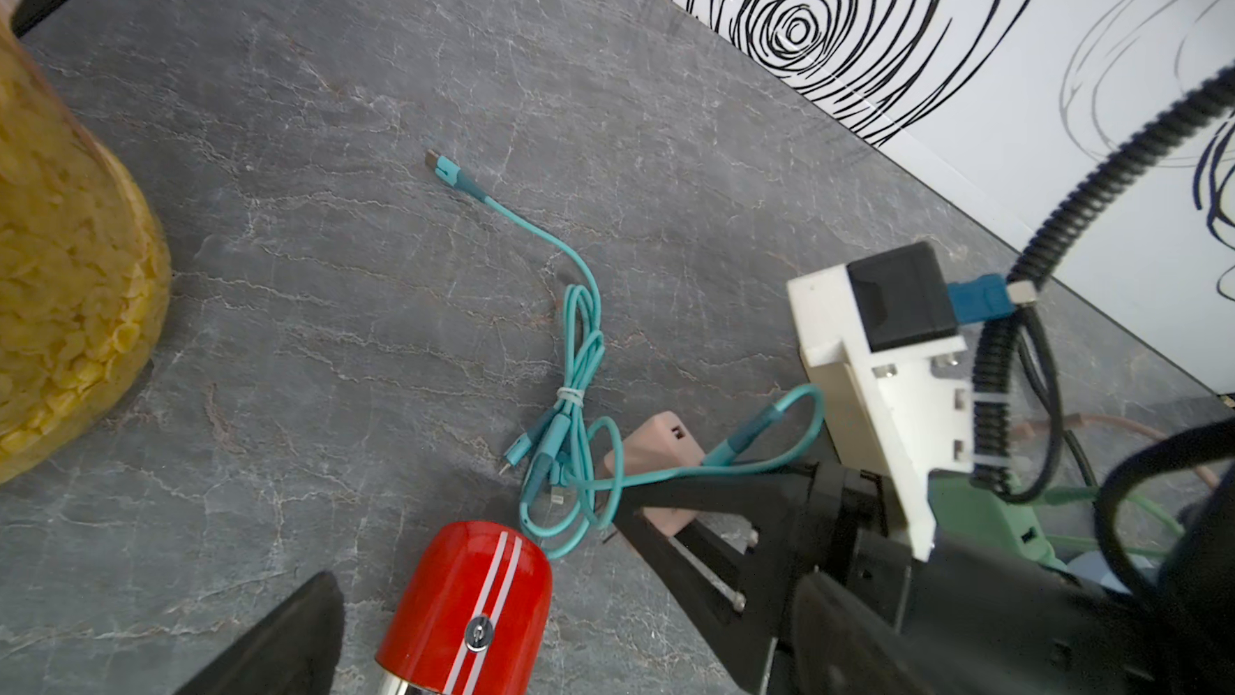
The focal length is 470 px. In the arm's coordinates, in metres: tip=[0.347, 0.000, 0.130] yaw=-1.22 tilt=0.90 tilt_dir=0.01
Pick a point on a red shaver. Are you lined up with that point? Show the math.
Red shaver: pixel (461, 642)
Spot straight below the gripper: (472, 554)
Gap right in the image ~ -0.002 m
Gap up in the image ~ -0.026 m
Image right, in the arm's axes = (cos(yaw), sin(yaw)) = (cos(-1.22), sin(-1.22)) = (0.344, -0.939)
Image up, in the arm's axes = (-sin(yaw), cos(yaw)) = (0.939, 0.344)
Move = gap right * image right + gap up * image up = -0.002 * (0.344, -0.939) + (-0.026) * (0.939, 0.344) = (-0.025, -0.007) m
Target = tip + move = (0.347, 0.000) + (-0.025, -0.007) = (0.322, -0.007) m
Distance to move = sqrt((-0.025)**2 + (-0.007)**2) = 0.026 m
Lined up (within 0.02 m)? 0.026 >= 0.02, so no
